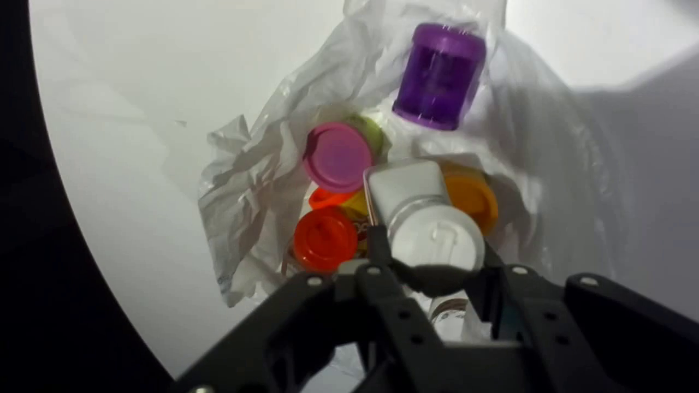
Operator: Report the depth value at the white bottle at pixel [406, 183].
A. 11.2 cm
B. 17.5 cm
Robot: B.
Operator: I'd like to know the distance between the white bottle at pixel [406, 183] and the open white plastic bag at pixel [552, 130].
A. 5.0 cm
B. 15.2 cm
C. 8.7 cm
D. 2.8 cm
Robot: B.
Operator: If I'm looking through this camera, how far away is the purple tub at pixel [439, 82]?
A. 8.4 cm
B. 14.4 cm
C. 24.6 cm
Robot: C.
